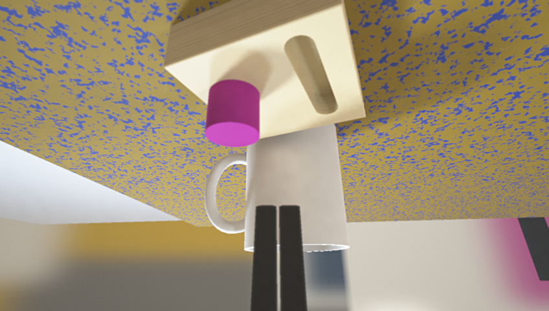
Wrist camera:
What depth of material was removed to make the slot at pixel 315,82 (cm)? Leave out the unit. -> 1.6
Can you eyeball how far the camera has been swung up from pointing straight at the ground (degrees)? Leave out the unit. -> 67
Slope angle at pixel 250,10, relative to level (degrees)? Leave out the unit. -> 90
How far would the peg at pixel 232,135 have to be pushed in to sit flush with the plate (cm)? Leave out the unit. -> 2.6
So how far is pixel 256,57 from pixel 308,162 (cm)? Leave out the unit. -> 10.1
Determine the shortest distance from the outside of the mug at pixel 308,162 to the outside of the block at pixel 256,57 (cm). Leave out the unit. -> 1.2
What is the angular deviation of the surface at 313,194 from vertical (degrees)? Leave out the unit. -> 0
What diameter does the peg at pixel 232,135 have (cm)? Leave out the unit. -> 3.0
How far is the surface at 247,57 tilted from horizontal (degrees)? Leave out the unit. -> 0
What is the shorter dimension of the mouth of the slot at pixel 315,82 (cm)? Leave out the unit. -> 1.5
